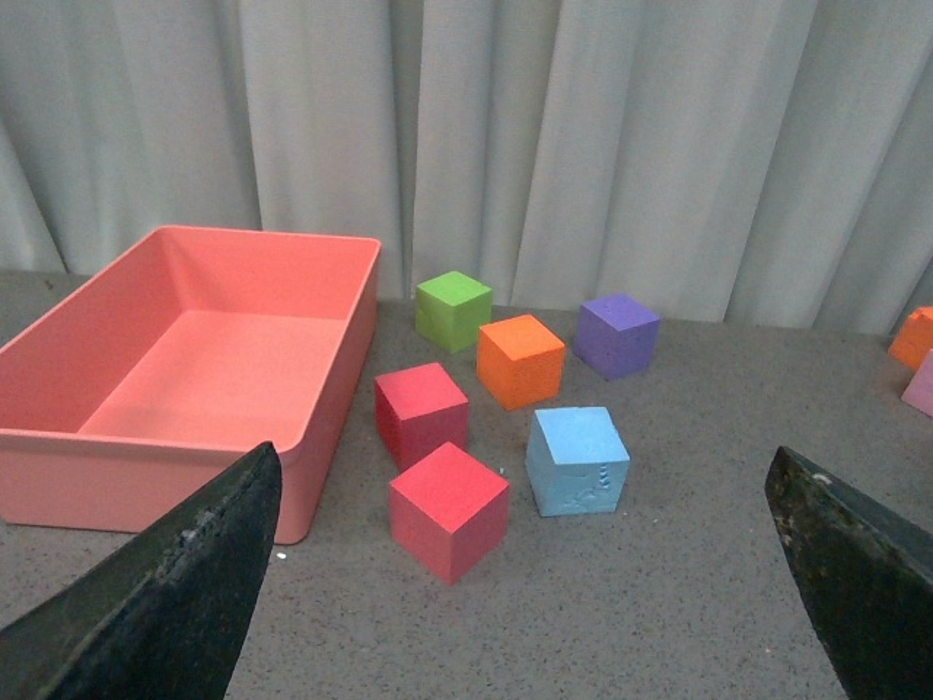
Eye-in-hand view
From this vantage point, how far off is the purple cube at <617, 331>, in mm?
578 mm
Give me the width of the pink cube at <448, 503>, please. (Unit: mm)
83 mm
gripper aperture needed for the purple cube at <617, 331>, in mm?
80 mm
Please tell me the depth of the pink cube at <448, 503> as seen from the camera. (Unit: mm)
380 mm
